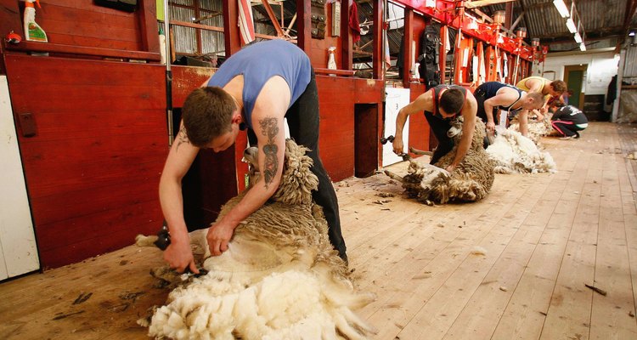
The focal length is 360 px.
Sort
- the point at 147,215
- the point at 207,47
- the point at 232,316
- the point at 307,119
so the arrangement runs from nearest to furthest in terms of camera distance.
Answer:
the point at 232,316
the point at 307,119
the point at 147,215
the point at 207,47

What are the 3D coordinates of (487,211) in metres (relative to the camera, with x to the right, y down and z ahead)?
(1.59, 0.39, 3.35)

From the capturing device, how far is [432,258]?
234 centimetres

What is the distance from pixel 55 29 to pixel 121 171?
3.28ft

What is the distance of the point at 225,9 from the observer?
127 inches

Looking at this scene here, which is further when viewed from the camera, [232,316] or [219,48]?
[219,48]

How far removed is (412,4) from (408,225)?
436cm

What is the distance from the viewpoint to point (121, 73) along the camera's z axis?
2363mm

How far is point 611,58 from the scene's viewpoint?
16.2 metres

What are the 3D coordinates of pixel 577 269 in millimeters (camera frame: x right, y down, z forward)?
(1569, 603, 2156)

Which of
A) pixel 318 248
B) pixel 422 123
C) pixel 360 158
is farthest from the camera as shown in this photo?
pixel 422 123

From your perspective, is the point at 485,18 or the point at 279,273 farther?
the point at 485,18

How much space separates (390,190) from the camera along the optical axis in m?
4.17

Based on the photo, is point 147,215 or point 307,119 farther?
point 147,215

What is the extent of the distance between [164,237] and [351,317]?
875mm

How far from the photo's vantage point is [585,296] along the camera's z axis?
1.87 meters

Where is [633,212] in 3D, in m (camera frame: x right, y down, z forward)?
(2.83, 0.39, 3.21)

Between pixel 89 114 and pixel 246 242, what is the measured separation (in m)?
1.48

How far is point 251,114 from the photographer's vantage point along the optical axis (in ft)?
5.03

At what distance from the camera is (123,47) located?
104 inches

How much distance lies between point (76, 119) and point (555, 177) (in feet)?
17.4

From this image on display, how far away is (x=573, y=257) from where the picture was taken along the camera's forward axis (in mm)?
2318

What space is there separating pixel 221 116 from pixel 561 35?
20.0m
